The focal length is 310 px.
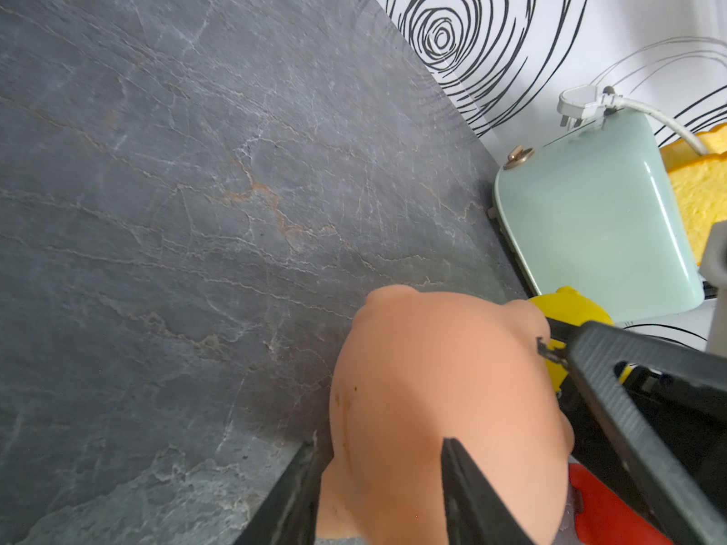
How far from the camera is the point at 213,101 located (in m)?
0.172

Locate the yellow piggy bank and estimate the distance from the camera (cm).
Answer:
(570,306), 26.1 cm

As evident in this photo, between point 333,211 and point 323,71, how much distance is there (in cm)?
11.2

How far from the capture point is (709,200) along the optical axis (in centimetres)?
28.0

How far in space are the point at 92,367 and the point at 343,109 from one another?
0.709ft

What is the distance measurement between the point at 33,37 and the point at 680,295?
0.512 metres

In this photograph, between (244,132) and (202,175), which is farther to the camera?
(244,132)

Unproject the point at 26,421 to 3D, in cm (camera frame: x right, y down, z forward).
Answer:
(-10.5, 4.3, 10.1)

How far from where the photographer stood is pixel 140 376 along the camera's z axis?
12.1cm

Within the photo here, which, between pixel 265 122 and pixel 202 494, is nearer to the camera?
pixel 202 494

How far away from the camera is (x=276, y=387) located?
0.504 feet

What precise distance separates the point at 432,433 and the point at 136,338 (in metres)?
0.116

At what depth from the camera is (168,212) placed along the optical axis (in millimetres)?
143

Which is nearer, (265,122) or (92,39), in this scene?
(92,39)

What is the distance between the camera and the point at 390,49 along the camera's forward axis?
324mm

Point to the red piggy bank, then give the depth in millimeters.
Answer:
(607, 509), 307 millimeters

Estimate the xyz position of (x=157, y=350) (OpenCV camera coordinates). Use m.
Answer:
(-0.082, 0.029, 0.127)

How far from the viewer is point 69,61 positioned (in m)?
0.134

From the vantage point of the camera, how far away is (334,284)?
7.64 inches
